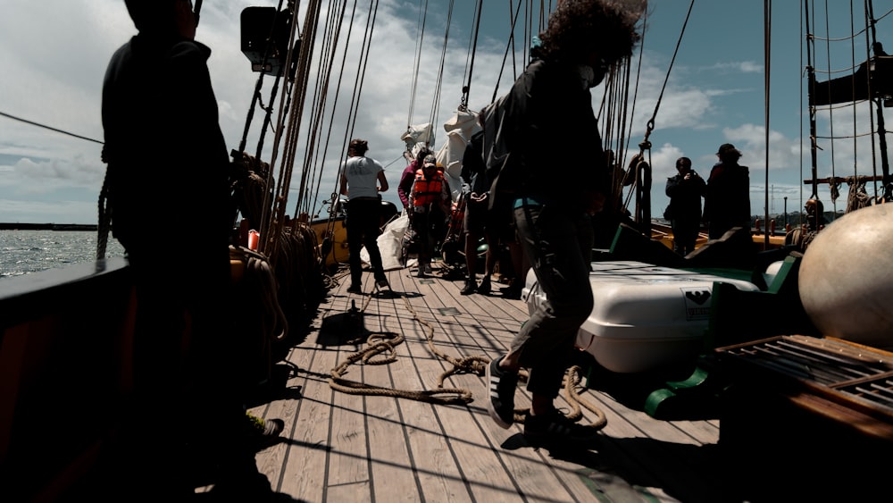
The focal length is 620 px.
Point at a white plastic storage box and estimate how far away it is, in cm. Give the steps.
Position in the image: (642, 313)
Edge pixels: (529, 311), (758, 289)
Span in the image = √((758 - 529)² + (311 - 289)²) = 230 px
Actual span ≈ 109.5 cm
Depth = focal length · actual span / span in the image = 620 · 109.5 / 230 = 295.2 cm
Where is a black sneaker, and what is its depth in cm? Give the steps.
Position in the image: (556, 429)
Edge pixels: (524, 424), (597, 433)
Span in the image = √((597 - 524)² + (433 - 424)²) = 74 px
Actual span ≈ 31.5 cm
Depth = focal length · actual span / span in the image = 620 · 31.5 / 74 = 263.9 cm
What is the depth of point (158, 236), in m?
2.020
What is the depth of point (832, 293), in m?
2.465
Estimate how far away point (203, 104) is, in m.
2.038
